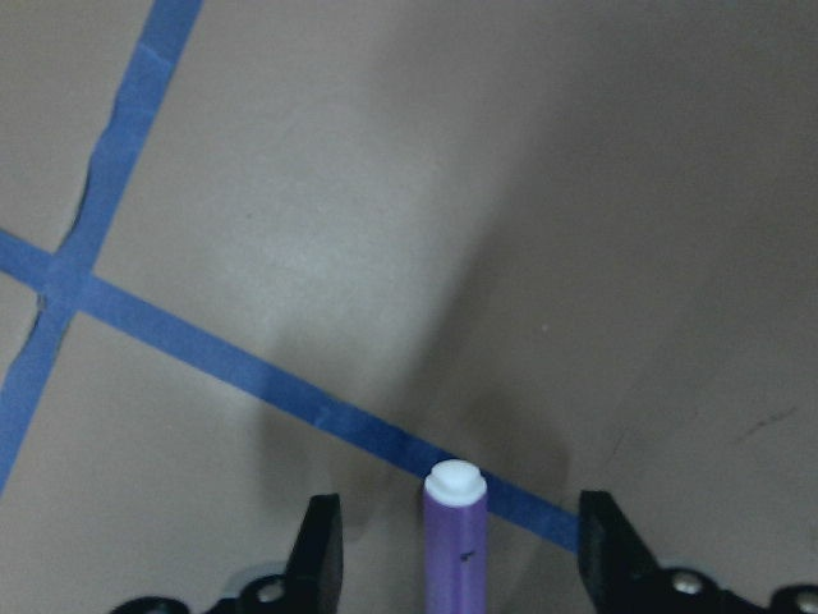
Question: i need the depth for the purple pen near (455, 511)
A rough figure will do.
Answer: The estimated depth of the purple pen near (455, 511) from the camera is 15 cm.

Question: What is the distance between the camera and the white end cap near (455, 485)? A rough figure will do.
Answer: Looking through the camera, the white end cap near (455, 485) is about 15 cm away.

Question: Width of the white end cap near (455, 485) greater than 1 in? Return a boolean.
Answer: False

